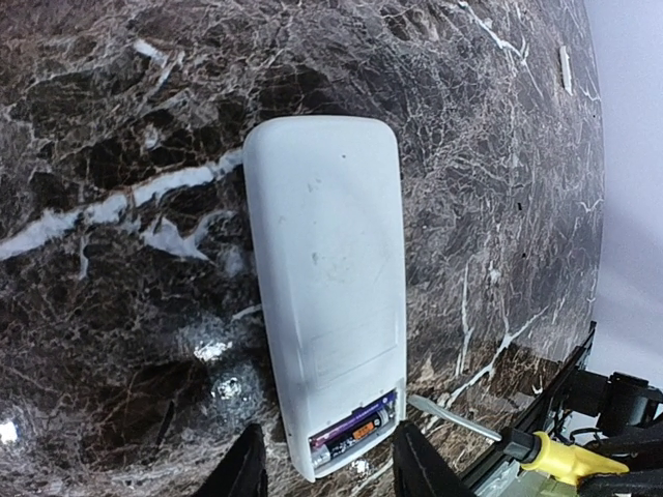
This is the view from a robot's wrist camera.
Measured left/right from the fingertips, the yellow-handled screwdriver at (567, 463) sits 4 inches right.
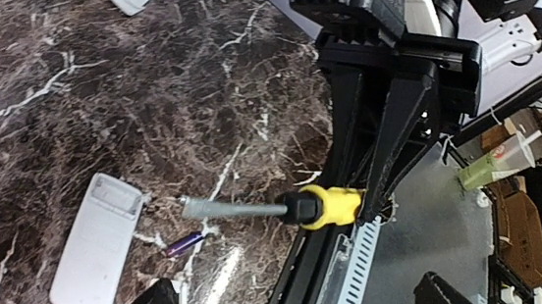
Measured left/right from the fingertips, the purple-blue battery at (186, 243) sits 4 inches left.
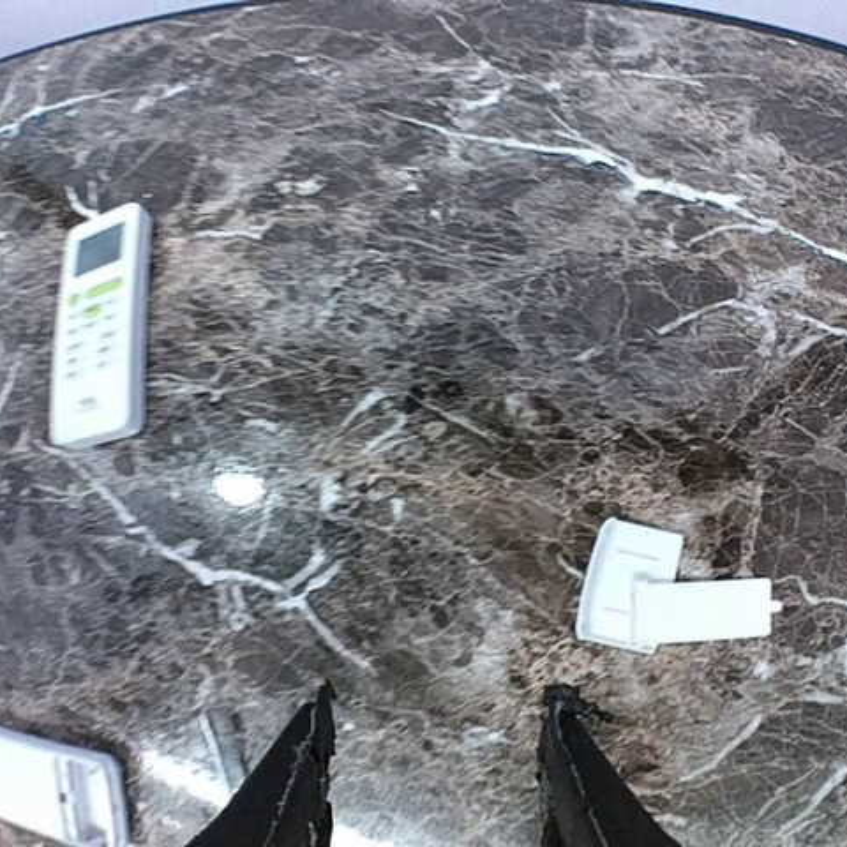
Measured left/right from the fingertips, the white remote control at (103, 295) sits 7 inches left.
